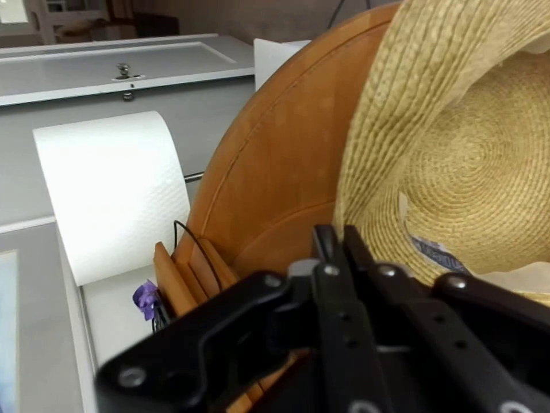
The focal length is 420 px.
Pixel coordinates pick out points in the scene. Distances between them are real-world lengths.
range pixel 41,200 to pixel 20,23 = 511.1 cm
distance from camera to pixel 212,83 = 237.8 cm
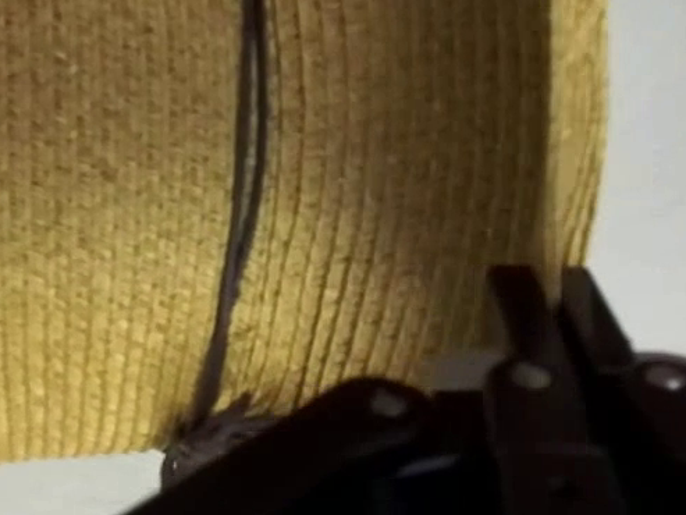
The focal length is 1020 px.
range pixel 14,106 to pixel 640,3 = 40.3 cm
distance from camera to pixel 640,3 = 50.5 cm
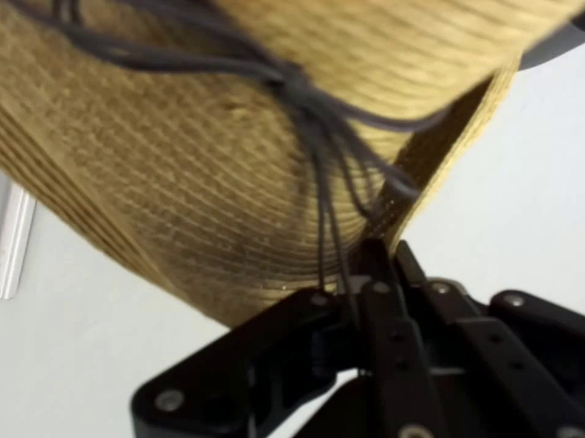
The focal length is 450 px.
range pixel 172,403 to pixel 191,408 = 0.4 cm
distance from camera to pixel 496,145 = 53.4 cm
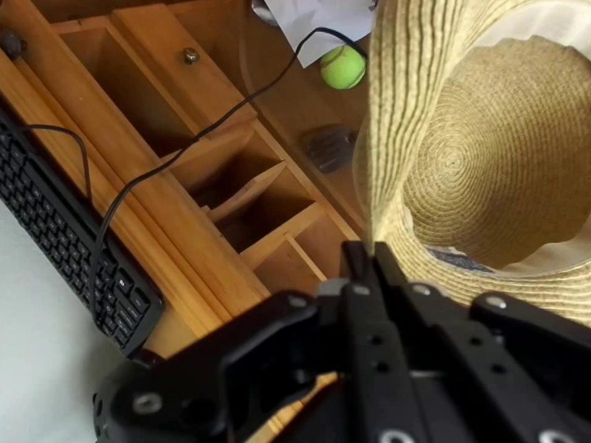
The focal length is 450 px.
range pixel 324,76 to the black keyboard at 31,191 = 39.9 cm
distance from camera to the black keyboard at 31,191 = 43.8 cm
